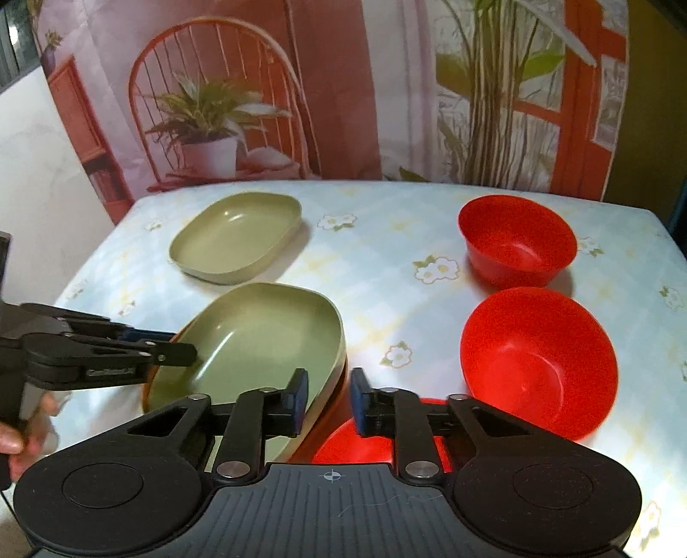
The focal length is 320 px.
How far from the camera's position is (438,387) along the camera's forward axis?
0.724 feet

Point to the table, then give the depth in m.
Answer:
[386, 279], 0.302 m

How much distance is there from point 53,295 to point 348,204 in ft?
3.646

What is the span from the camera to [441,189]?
40.4 centimetres

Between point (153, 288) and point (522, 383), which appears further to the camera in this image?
point (153, 288)

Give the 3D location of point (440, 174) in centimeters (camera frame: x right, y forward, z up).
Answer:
(18.4, 47.6, 20.4)

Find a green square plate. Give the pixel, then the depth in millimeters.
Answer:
(253, 344), 230 millimeters

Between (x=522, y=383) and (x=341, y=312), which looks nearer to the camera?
(x=522, y=383)

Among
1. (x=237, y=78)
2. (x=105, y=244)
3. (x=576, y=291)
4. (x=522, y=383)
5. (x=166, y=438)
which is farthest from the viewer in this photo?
(x=105, y=244)

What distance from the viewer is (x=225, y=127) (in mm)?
511

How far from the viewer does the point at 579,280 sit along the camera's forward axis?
25.6cm

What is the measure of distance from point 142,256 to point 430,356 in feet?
1.314

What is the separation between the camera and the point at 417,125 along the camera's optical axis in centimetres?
42.4

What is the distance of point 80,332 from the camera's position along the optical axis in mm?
195

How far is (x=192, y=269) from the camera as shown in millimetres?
323

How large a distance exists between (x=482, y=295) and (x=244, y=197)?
12.33 inches

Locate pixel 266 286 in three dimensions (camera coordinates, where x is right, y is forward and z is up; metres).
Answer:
(-0.044, 0.227, 0.009)

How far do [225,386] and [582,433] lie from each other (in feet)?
0.778

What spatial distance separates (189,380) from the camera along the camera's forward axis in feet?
0.715
